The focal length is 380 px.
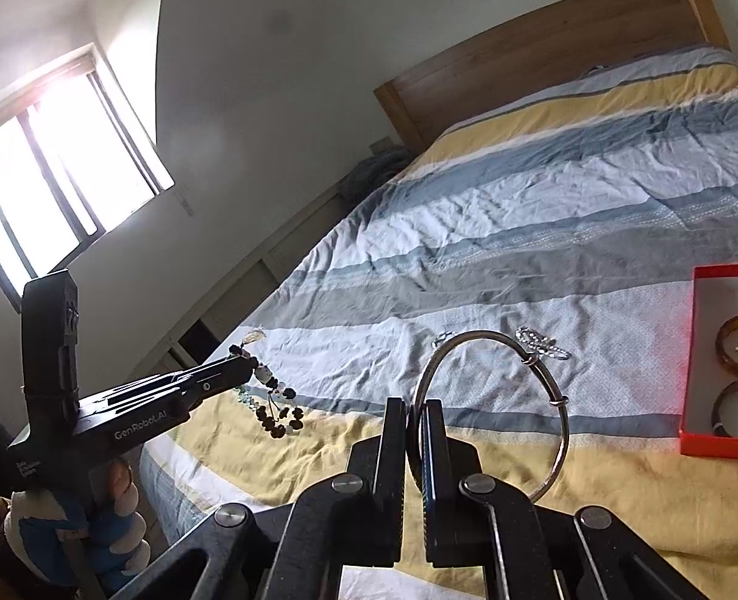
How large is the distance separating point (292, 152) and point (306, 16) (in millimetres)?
867

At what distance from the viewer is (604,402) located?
0.299 meters

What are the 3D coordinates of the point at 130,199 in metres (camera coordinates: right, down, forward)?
(-1.207, -0.506, 1.562)

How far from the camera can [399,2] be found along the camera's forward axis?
1534 mm

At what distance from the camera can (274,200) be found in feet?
6.341

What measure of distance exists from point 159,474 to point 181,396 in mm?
696

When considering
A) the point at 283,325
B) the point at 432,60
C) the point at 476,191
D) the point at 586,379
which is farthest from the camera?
the point at 432,60

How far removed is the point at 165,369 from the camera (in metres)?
1.477

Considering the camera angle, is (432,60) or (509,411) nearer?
(509,411)

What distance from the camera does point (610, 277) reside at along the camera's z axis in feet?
1.376

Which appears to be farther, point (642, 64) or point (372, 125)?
point (372, 125)

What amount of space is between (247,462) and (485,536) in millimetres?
575

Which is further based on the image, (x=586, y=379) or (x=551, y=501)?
(x=586, y=379)

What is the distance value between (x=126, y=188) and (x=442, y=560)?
203.5 cm

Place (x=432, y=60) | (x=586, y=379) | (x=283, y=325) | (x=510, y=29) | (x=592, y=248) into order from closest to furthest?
1. (x=586, y=379)
2. (x=592, y=248)
3. (x=283, y=325)
4. (x=510, y=29)
5. (x=432, y=60)

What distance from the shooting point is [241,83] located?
5.393ft

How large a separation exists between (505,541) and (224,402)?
0.803 m

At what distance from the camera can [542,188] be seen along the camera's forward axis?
79.2cm

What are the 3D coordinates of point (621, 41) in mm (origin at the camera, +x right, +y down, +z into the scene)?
(1059, -1168, 1075)

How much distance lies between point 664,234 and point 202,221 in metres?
1.757

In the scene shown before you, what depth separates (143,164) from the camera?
1.571 meters

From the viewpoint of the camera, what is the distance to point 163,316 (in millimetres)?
1496

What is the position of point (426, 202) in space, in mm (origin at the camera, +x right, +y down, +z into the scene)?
(186, -323, 1201)
